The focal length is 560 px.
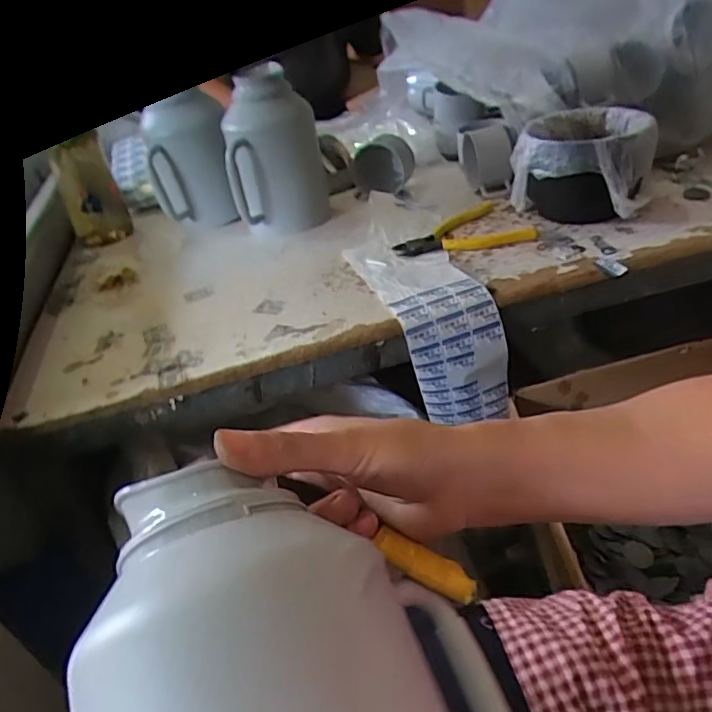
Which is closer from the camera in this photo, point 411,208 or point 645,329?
point 411,208

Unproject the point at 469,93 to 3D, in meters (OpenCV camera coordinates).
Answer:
(0.193, -0.446, 0.956)

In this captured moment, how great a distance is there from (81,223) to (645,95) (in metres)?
0.880

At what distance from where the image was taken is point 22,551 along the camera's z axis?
63.5 cm

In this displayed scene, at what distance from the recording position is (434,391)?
26.03 inches

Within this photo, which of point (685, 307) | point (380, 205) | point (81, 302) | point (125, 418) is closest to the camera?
point (125, 418)

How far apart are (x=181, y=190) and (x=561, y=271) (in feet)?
1.962

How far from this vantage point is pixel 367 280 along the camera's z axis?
0.694 m

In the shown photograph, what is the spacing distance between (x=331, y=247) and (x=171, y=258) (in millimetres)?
262

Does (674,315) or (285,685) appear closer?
(285,685)

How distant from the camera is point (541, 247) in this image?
27.15 inches

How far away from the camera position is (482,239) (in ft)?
2.420

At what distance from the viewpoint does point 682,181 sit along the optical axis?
79.6 centimetres

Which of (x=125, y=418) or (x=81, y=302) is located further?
(x=81, y=302)

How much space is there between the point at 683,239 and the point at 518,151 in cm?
22.6

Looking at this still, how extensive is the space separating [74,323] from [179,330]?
0.500 ft

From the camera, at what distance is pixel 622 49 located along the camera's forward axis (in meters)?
0.777

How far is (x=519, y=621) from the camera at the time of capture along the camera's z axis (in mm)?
395

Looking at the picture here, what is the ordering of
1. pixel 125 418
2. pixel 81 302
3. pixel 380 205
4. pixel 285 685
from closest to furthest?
1. pixel 285 685
2. pixel 125 418
3. pixel 81 302
4. pixel 380 205

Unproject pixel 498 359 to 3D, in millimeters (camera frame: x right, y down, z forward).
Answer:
(161, 4, 635)

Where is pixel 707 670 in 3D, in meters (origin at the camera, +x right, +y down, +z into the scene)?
(0.225, 0.201, 0.361)

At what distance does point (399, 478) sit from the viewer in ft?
0.911

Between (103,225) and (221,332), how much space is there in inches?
16.30
